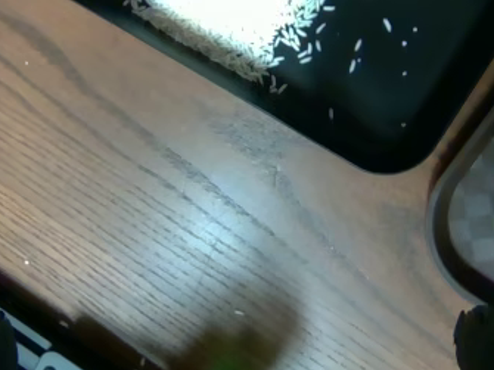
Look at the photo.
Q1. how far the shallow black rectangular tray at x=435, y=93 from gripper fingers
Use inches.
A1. approximately 7.8 inches

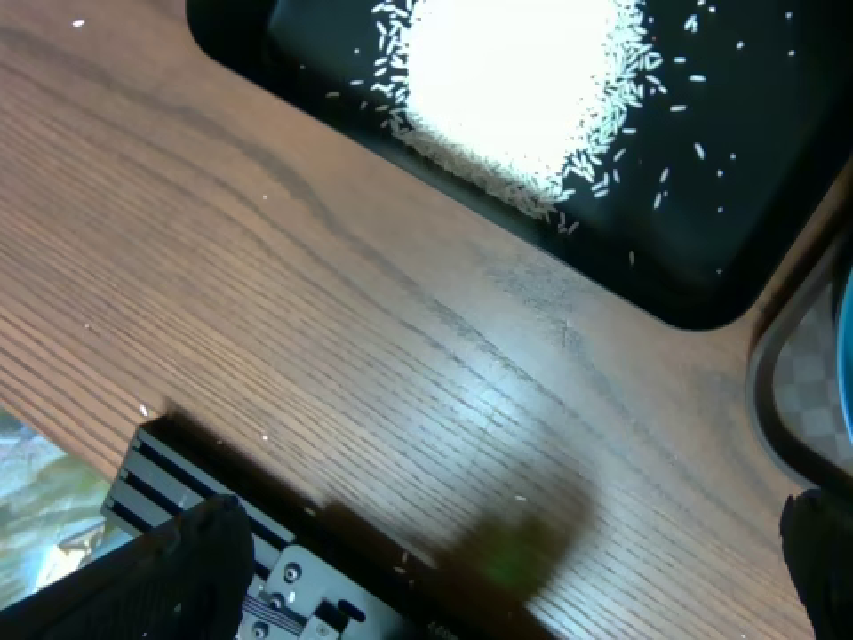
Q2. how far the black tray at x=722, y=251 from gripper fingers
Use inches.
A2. approximately 7.6 inches

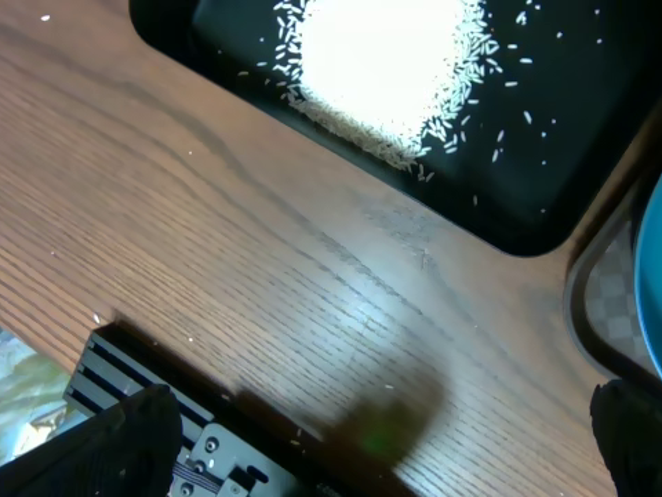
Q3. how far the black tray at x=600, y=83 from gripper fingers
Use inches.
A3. approximately 8.8 inches

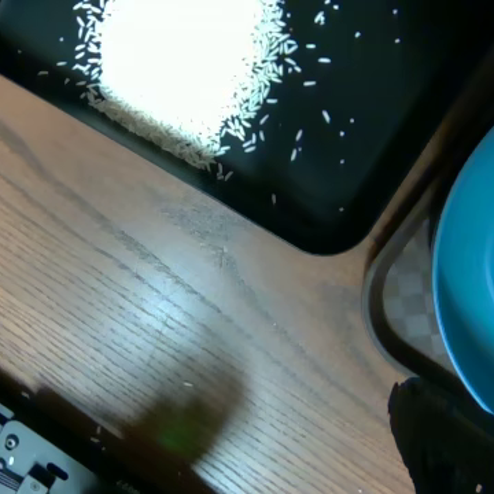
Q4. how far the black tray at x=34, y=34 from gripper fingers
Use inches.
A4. approximately 10.3 inches

